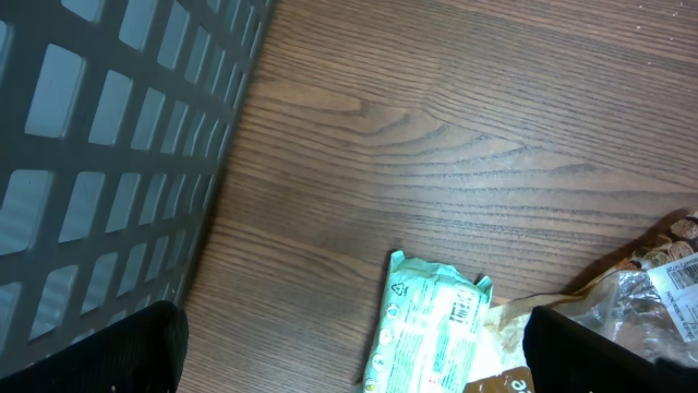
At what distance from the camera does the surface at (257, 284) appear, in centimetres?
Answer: About 29.2 cm.
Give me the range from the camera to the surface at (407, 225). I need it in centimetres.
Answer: About 28.2 cm.
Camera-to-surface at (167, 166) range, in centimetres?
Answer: About 18.7 cm.
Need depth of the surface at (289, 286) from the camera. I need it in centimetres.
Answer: About 29.0 cm.
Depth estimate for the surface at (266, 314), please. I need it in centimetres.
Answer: About 29.2 cm.
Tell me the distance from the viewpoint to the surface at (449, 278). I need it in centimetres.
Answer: About 26.4 cm.
